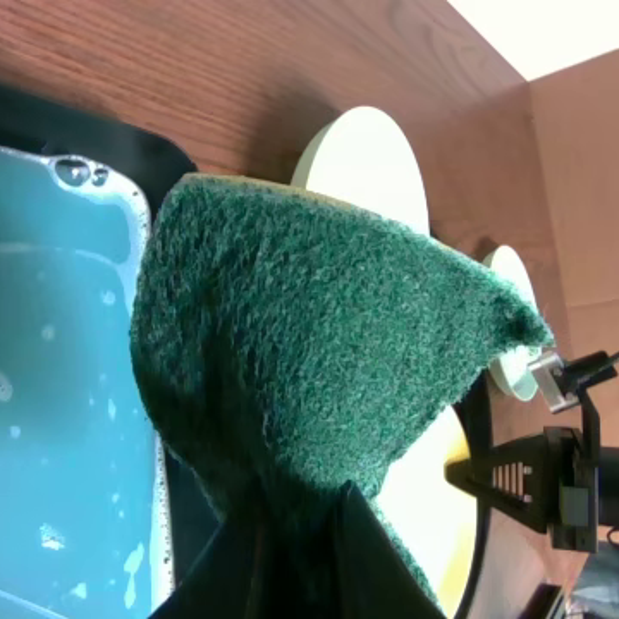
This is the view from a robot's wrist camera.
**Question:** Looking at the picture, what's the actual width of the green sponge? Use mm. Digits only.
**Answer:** 53

